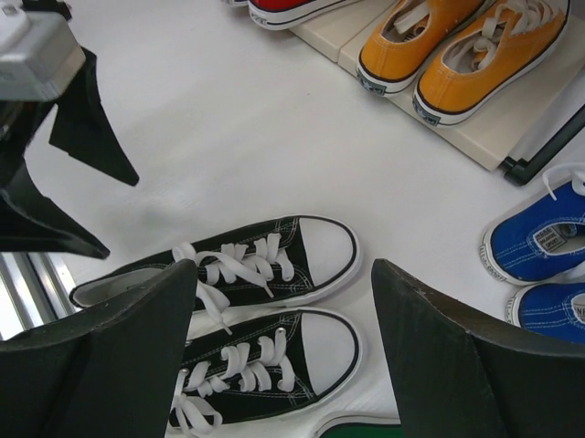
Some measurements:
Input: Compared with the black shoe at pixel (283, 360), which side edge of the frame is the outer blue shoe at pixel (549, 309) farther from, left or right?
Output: left
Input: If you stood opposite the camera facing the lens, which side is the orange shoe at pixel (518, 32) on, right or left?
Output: left
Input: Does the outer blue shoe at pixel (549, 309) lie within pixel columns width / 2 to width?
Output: yes
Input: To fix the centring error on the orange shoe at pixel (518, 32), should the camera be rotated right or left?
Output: right
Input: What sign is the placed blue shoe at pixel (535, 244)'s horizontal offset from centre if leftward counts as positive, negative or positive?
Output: negative
